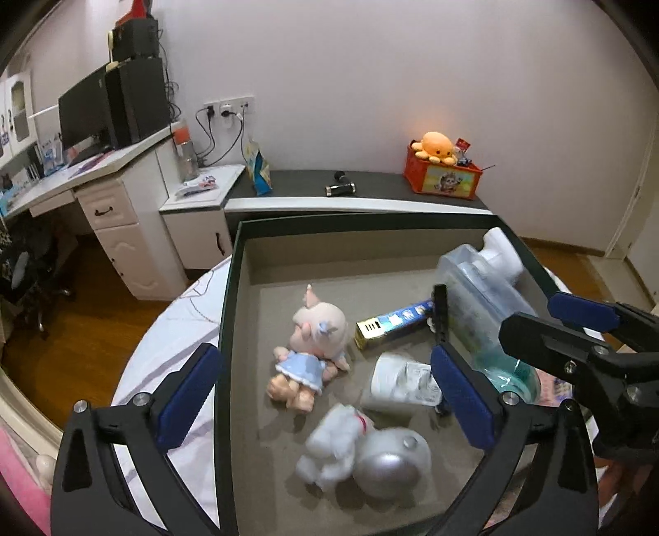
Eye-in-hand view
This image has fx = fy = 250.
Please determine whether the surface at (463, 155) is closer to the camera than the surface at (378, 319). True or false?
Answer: False
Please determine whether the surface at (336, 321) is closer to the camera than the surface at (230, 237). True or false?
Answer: True
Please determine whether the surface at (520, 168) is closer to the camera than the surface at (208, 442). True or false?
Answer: False
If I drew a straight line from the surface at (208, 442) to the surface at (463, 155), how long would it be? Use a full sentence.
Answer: The Euclidean distance from the surface at (208, 442) to the surface at (463, 155) measures 54.0in.
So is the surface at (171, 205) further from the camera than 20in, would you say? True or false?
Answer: True
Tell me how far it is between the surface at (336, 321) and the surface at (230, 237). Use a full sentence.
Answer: The distance from the surface at (336, 321) to the surface at (230, 237) is 37.7in.
